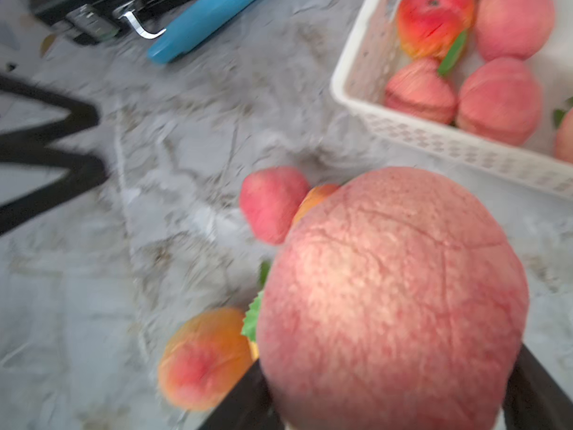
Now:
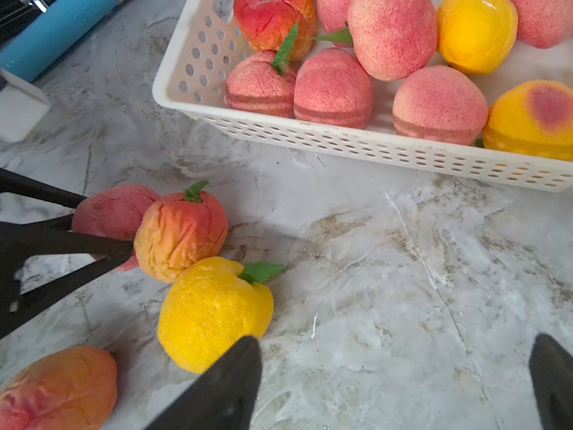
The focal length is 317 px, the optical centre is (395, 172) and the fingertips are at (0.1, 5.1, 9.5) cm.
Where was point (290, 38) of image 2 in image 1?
[456, 46]
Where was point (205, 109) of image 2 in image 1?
[374, 109]
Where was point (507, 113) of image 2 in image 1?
out of view
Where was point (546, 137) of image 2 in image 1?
out of view
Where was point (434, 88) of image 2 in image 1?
out of view
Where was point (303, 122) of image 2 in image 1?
[472, 136]
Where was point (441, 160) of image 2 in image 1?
out of view
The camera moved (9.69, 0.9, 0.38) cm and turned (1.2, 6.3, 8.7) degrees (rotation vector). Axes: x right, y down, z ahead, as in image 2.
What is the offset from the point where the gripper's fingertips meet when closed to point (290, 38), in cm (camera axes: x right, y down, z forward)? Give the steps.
Match in image 1: (456, 46)
Lens distortion: small
Without the rotation = (456, 46) rotated by (-1.2, -6.3, -8.7) degrees = (401, 50)
Disparity in x = 401 - 290 = 111 px
Pixels from centre = 401 - 395 = 6 px
Depth = (focal length * move right - pixels from centre * move ahead) / disparity = (317 * 9.69 - 6 * 0.38) / 111 = (3071.73 - 2.28) / 111 = 3069.45 / 111 = 27.7 cm
Right of the camera ≈ -9.2 cm
Down from the camera ≈ -10.9 cm
Offset = (right, down, depth) - fingertips = (-9.2, -10.9, 27.7) - (0.1, 5.1, 9.5) = (-9.3, -16.0, 18.2) cm
If I closed now, would that point be between the fingertips? no
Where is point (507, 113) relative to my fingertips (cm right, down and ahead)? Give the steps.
Match in image 1: out of view, so can't triangulate
Depth ≈ 22.8 cm
Right of the camera ≈ 8.0 cm
Down from the camera ≈ -3.9 cm
Offset = (right, down, depth) - fingertips = (8.0, -3.9, 22.8) - (0.1, 5.1, 9.5) = (7.9, -9.0, 13.3) cm
If I closed now, would that point be between the fingertips? no
